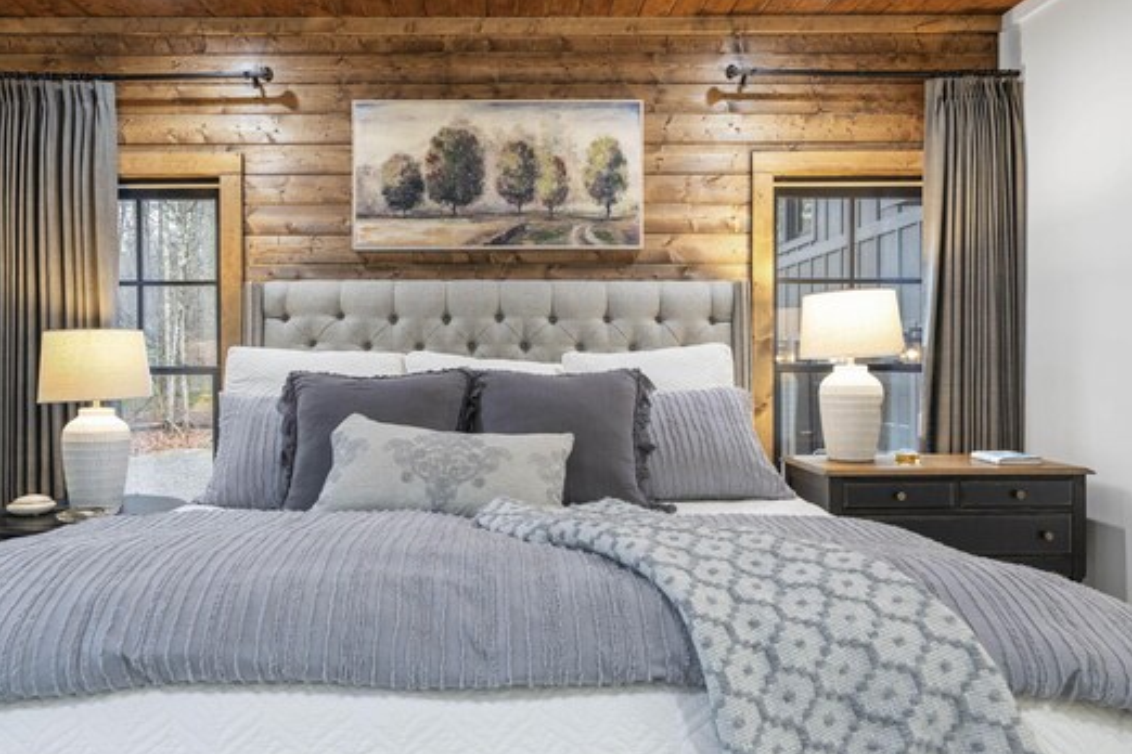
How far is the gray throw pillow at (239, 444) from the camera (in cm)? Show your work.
Edge pixels: (244, 393), (244, 509)
Real span ≈ 35.5 cm
Apparent span = 509 − 393 = 116 px
Focal length ≈ 810 px
Depth = focal length × real span / apparent span = 810 × 35.5 / 116 = 247.9 cm
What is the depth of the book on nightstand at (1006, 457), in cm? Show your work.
Edge pixels: (970, 458), (1042, 458)
Real span ≈ 26.9 cm
Apparent span = 1042 − 970 = 72 px
Depth = focal length × real span / apparent span = 810 × 26.9 / 72 = 302.6 cm
